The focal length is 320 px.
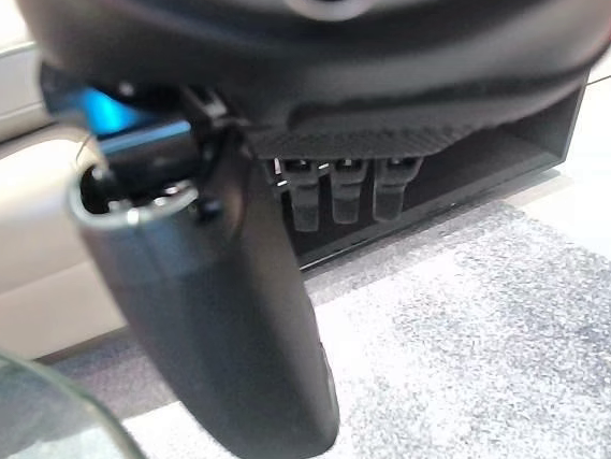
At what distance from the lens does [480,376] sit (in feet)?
1.28

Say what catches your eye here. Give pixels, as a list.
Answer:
- carpet (489,368)
- dark low cabinet (510,153)

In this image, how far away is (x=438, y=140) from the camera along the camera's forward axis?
0.07 m

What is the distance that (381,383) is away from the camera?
1.376ft

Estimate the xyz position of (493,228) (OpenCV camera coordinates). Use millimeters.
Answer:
(332, -1, 566)

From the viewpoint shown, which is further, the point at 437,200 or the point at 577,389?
the point at 437,200

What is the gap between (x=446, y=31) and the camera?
0.163 feet

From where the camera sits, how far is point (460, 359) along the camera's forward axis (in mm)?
412

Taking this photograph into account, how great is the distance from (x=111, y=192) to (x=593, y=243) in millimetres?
642

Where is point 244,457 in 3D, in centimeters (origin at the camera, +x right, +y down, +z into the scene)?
(-1.7, 6.3, 8.7)

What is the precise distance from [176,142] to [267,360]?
0.05 m

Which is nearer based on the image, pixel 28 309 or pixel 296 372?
pixel 296 372

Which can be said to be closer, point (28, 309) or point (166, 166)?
point (166, 166)

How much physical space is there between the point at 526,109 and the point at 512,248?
0.55 metres

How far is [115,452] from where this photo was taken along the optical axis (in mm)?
107

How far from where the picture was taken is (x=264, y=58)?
0.173 feet

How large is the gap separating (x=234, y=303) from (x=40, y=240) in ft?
1.62

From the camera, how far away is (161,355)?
2.94 inches
